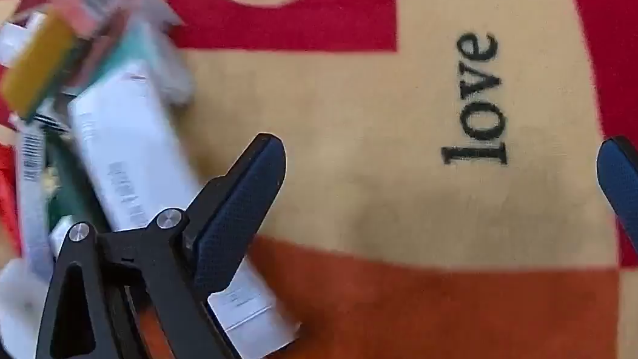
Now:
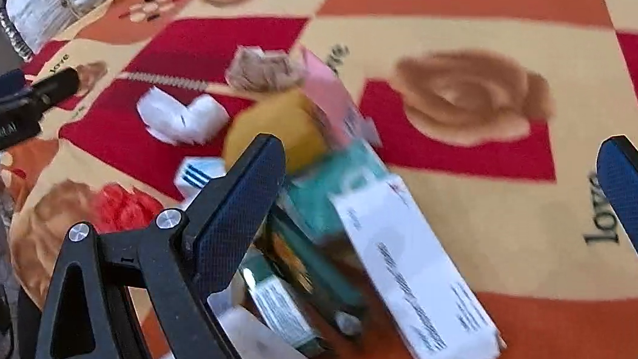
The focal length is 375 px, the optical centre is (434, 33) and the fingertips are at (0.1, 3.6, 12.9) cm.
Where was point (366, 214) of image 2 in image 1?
[100, 123]
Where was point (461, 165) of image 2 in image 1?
[266, 35]
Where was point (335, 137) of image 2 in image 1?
[70, 20]
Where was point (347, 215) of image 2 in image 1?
[86, 124]
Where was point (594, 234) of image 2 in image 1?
[461, 146]
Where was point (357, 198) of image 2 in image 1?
[94, 101]
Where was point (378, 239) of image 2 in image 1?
[115, 158]
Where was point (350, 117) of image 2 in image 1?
out of view
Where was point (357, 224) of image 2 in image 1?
[94, 136]
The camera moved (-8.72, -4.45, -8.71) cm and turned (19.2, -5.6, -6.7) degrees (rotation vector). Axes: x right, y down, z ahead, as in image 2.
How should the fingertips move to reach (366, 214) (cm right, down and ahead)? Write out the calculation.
In image 1: (100, 123)
Lens distortion: too large to triangulate
Depth by eye: about 18.6 cm
Right of the camera: about -3.7 cm
Down from the camera: about 9.9 cm
Offset = (right, down, depth) - fingertips = (-3.7, 9.9, 18.6) - (0.1, 3.6, 12.9) = (-3.8, 6.3, 5.7) cm
Between the fingers? no
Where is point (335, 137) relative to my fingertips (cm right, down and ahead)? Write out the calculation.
In image 1: (70, 20)
Lens distortion: too large to triangulate
Depth by eye: about 20.6 cm
Right of the camera: about -5.7 cm
Down from the camera: about 6.0 cm
Offset = (right, down, depth) - fingertips = (-5.7, 6.0, 20.6) - (0.1, 3.6, 12.9) = (-5.8, 2.4, 7.7) cm
Between the fingers? no
